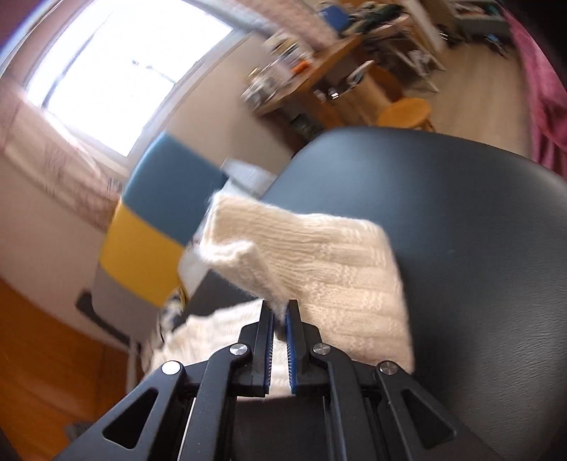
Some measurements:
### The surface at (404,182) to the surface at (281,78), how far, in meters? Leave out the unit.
0.869

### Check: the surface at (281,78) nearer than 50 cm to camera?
No.

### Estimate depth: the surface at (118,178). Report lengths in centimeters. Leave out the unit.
92.4

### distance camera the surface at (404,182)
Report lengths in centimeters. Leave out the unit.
19.4

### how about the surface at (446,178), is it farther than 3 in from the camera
Yes.

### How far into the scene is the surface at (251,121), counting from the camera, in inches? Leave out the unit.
41.5

